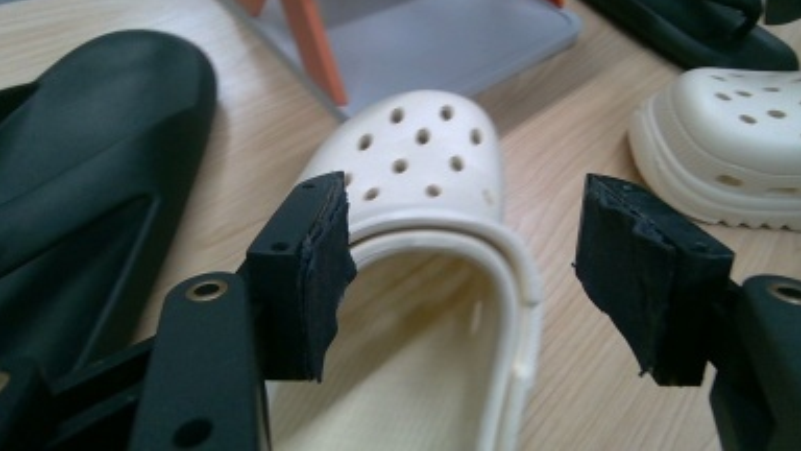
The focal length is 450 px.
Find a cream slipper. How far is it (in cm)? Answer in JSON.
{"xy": [745, 136], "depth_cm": 25.3}
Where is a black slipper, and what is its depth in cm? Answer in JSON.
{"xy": [92, 134], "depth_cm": 22.1}
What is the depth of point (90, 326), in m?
0.18
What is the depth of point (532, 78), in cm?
35.4
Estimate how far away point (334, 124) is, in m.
0.29
